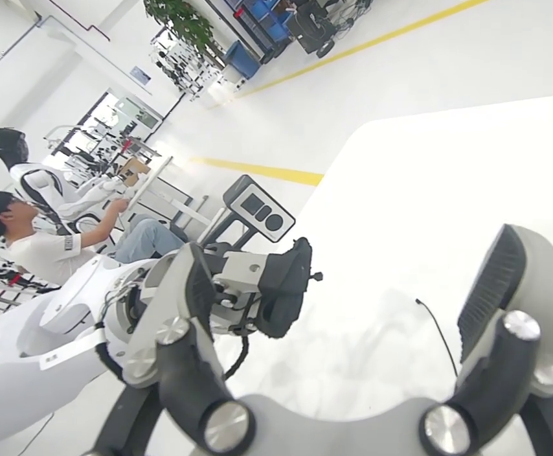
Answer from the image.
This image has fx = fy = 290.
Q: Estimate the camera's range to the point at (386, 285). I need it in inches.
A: 12.8
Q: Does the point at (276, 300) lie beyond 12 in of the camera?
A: Nope
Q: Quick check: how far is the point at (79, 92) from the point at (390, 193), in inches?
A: 275.4
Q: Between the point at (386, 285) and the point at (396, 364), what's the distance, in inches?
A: 3.5
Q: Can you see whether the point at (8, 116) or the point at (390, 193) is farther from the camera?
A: point at (8, 116)
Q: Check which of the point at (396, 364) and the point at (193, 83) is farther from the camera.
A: point at (193, 83)
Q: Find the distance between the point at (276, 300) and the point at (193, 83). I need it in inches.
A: 259.5
